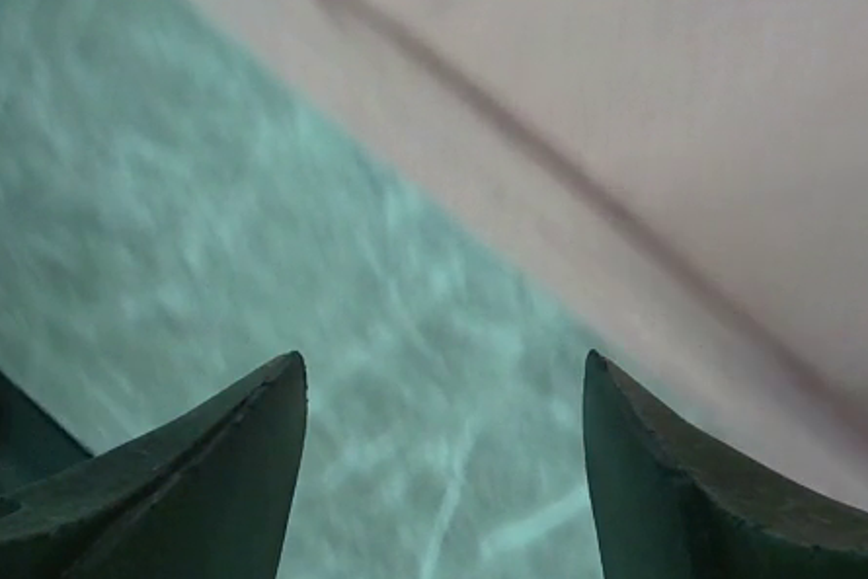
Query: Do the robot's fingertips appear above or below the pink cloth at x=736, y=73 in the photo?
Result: The robot's fingertips appear below the pink cloth at x=736, y=73 in the photo.
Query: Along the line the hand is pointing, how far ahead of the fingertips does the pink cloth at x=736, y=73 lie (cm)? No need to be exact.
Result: That'd be 8 cm.
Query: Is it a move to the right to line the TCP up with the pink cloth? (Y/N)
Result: Y
